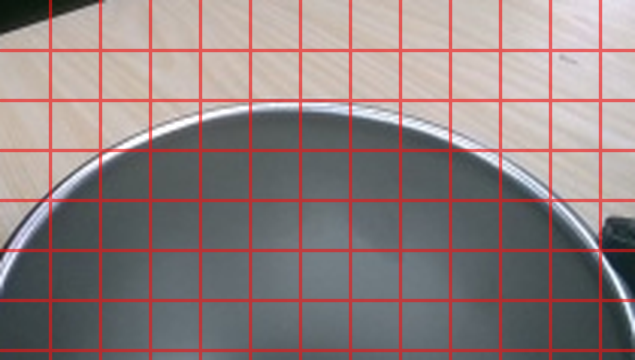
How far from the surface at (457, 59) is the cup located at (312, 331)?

Roughly 0.231 metres.

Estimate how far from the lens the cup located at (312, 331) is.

Roughly 0.117 metres.

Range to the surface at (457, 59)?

Roughly 0.322 metres.

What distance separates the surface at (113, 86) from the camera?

Roughly 0.298 metres.

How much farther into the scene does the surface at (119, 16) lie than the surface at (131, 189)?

Roughly 0.249 metres.

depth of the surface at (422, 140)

Roughly 0.101 metres.

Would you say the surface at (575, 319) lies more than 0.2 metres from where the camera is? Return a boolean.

False

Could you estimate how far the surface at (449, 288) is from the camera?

Roughly 0.105 metres.

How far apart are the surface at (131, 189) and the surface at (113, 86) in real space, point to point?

Roughly 0.217 metres.

